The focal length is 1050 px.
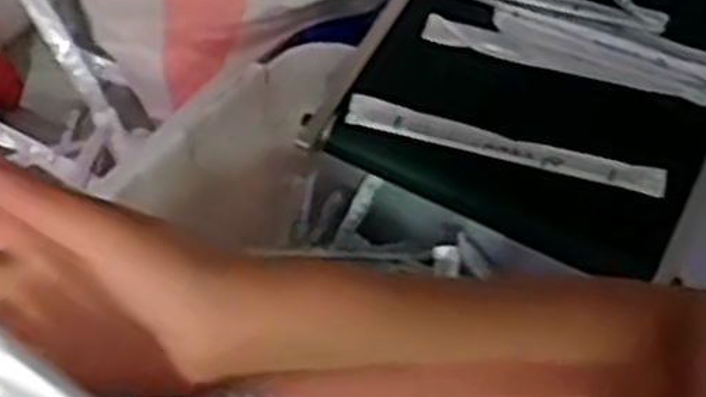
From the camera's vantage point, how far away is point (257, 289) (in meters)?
0.376

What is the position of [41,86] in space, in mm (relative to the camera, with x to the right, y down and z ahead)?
(-428, -155, 1469)

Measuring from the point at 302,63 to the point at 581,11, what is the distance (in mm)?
277

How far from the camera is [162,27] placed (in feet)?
4.080

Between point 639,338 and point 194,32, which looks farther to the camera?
point 194,32

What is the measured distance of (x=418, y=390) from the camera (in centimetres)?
38.8

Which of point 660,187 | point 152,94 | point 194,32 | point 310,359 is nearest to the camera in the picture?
point 310,359

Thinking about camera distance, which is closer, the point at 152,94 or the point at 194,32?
the point at 194,32

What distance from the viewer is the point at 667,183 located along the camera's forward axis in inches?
35.81

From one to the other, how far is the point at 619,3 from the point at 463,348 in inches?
27.12

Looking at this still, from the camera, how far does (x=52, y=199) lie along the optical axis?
349mm

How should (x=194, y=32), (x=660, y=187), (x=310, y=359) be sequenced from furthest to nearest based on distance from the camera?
(x=194, y=32)
(x=660, y=187)
(x=310, y=359)

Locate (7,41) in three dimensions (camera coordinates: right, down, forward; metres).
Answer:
(-0.480, -0.219, 1.486)

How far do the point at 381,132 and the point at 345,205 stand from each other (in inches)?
12.32

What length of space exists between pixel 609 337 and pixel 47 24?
118.5 centimetres

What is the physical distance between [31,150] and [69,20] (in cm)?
20.5

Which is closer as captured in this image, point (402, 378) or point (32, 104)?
point (402, 378)

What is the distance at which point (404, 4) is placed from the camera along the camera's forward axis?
1.001 meters

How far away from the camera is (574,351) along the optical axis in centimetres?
39.1

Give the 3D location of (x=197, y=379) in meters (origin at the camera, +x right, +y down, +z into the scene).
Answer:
(-0.056, 0.065, 0.382)

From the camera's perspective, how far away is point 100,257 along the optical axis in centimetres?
35.8

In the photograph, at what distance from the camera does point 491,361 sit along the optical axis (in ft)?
1.276

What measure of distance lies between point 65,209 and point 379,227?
0.886 meters
